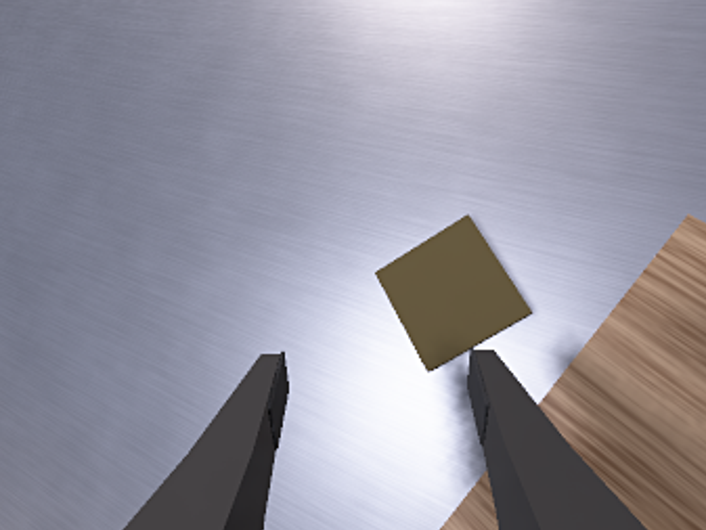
**Say the depth of the tile @ [451, 294].
A. 43 cm
B. 28 cm**
B. 28 cm

**Less than 40 cm from the camera: is that where the point at [491, 210] is?
A. Yes
B. No**
A. Yes

**Is it the point at [658, 499] or the point at [191, 302] that's closer to the camera?
A. the point at [658, 499]
B. the point at [191, 302]**
A. the point at [658, 499]

**Depth comparison between the point at [411, 65] and the point at [669, 438]: which is farther?
A. the point at [411, 65]
B. the point at [669, 438]**
A. the point at [411, 65]

**Estimate depth: the point at [200, 336].
A. 35 cm
B. 76 cm**
A. 35 cm

**how far away is the point at [560, 409] from the camera in this shot
A. 25 cm
B. 51 cm**
A. 25 cm

**Between the point at [491, 210] and the tile @ [451, 294], what's the distance?
A. 6 cm
B. 2 cm
C. 4 cm**
A. 6 cm

